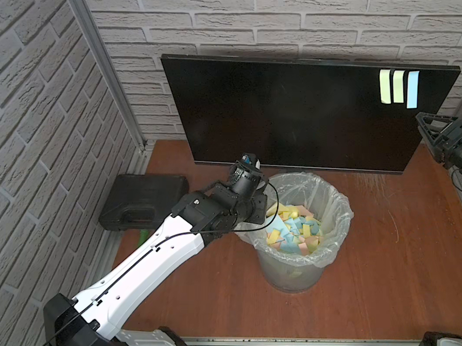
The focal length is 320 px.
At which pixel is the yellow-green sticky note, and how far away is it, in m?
(398, 77), 0.651 m
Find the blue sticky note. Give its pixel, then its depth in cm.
(413, 76), 64.7 cm
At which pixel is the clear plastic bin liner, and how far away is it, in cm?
(305, 224), 90.1 cm
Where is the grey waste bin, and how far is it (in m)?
(292, 276), 0.771 m
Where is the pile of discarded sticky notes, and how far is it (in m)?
(292, 228), 0.855 m
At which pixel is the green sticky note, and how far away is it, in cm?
(384, 74), 64.7 cm
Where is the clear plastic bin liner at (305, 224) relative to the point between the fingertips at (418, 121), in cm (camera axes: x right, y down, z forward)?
-20.6, 25.1, 25.4
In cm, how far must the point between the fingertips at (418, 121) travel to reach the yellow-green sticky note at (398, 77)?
10.0
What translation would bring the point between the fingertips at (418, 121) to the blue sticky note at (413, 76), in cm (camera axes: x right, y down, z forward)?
-1.1, -9.2, 0.0
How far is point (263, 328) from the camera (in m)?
0.817
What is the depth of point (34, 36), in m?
0.710
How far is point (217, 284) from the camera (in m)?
0.883
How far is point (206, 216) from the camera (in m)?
0.501
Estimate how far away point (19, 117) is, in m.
0.667
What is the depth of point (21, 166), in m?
0.675
